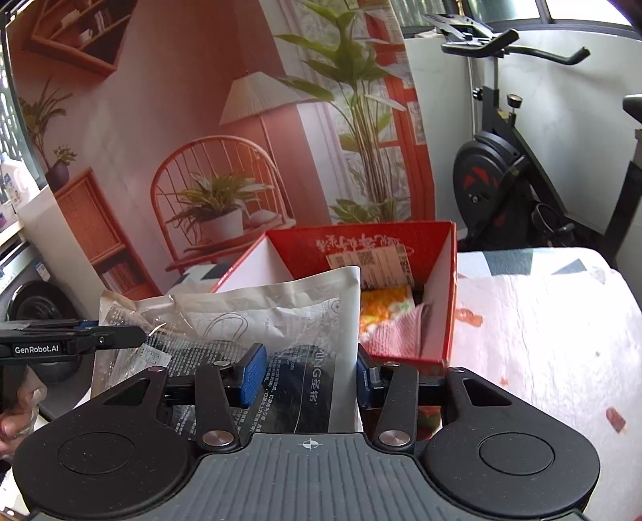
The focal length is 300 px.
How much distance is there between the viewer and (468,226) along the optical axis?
1.197 meters

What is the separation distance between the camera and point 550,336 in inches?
11.99

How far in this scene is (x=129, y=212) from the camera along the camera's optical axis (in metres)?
0.828

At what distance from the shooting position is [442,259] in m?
0.363

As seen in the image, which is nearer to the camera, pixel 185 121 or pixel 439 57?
pixel 185 121

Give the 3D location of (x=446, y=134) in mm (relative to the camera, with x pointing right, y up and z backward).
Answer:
(640, 672, -1153)

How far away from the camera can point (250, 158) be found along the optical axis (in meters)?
0.825

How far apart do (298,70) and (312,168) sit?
0.307 meters

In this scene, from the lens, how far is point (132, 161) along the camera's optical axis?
748 mm

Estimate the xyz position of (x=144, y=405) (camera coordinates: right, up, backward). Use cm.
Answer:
(-4.2, -3.2, -6.4)

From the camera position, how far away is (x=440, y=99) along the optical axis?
1.066 m

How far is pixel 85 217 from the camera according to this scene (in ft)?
2.605

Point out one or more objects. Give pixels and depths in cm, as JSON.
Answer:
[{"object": "printed backdrop", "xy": [201, 140], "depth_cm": 76.6}, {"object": "red box", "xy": [401, 249], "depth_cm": 41.7}]

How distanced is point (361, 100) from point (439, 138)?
1.948 ft

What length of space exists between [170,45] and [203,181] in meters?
0.449

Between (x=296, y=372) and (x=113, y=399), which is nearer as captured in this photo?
(x=113, y=399)

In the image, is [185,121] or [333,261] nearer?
[333,261]

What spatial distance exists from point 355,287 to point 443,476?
10.9 cm
